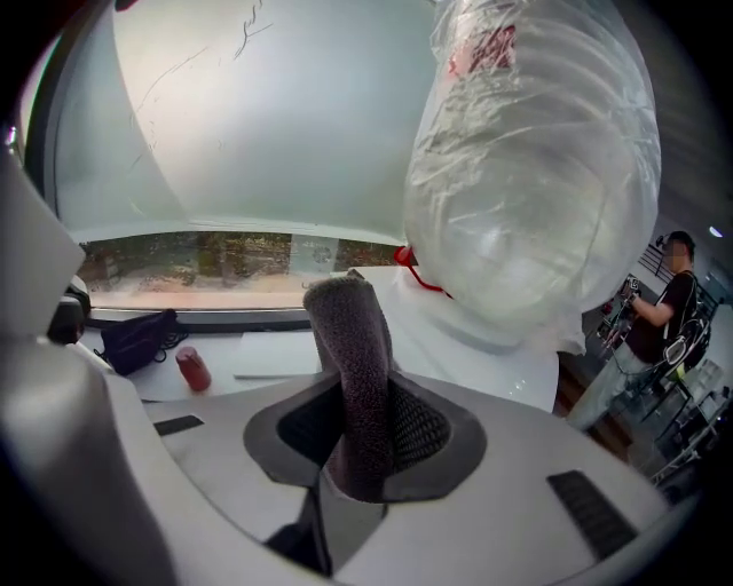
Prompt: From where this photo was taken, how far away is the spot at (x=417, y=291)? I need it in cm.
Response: Around 19.5 centimetres.

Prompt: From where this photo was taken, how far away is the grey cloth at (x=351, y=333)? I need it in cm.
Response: Around 9.0 centimetres.

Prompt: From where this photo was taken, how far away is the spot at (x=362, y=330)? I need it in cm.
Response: Around 9.1 centimetres.

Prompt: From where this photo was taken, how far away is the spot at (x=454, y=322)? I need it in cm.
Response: Around 15.8 centimetres.

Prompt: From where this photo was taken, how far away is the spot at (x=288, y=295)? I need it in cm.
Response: Around 78.9 centimetres.

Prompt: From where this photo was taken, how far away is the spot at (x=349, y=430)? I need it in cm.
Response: Around 8.6 centimetres.

